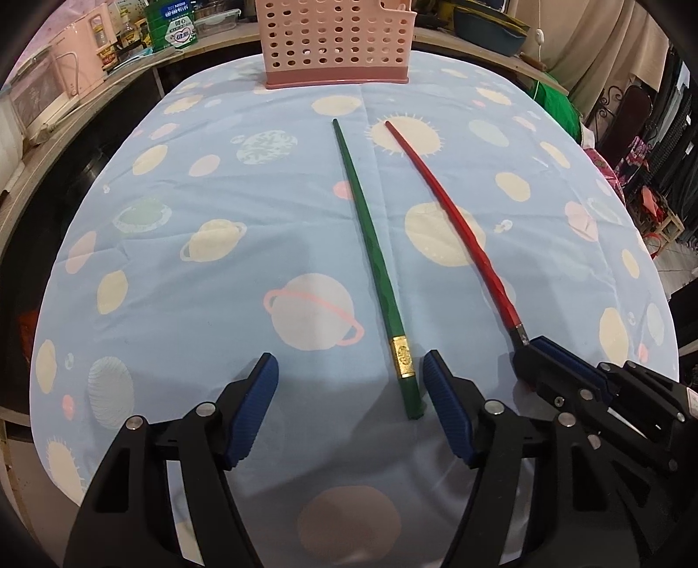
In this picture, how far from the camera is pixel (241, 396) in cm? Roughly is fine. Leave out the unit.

8

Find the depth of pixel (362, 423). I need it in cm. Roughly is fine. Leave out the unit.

11

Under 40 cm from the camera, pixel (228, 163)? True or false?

true

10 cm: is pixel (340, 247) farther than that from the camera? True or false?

true

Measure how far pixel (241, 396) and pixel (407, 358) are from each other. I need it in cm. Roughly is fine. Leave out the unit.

7

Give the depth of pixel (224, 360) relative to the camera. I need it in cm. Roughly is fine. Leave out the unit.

12

